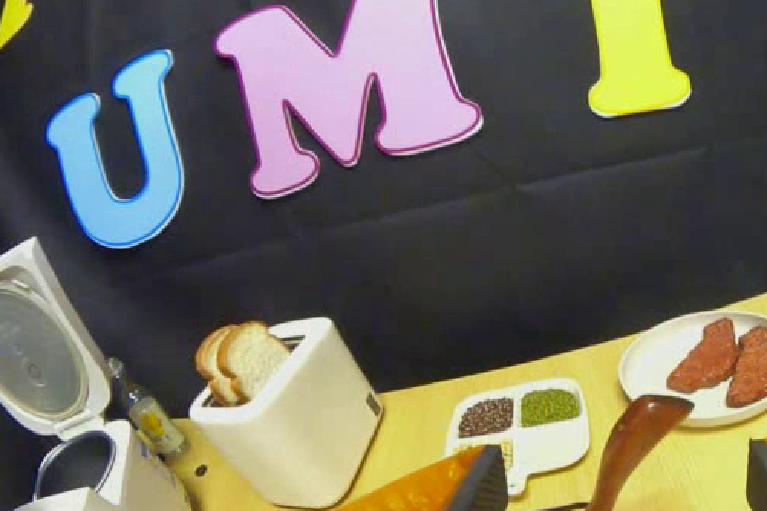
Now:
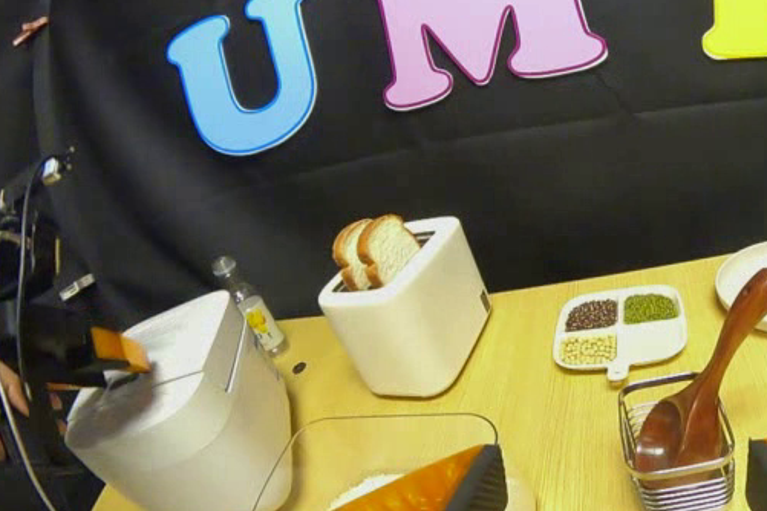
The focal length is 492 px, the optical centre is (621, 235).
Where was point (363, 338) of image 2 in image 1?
[241, 453]
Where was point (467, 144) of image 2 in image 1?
[342, 232]
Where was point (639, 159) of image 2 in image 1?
[525, 235]
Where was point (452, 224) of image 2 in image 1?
[323, 325]
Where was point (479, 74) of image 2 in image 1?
[346, 153]
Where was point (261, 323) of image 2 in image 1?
[157, 425]
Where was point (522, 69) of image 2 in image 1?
[391, 145]
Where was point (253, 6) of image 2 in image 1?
[120, 83]
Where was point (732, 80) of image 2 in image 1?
[624, 139]
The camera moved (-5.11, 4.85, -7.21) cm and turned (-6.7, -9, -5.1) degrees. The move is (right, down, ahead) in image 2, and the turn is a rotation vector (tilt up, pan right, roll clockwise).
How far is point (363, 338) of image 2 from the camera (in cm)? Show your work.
In image 1: (241, 453)
Lens distortion: too large to triangulate
Estimated depth ≈ 47.6 cm
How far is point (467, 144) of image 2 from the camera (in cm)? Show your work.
In image 1: (342, 232)
Lens distortion: too large to triangulate
Estimated depth ≈ 73.5 cm
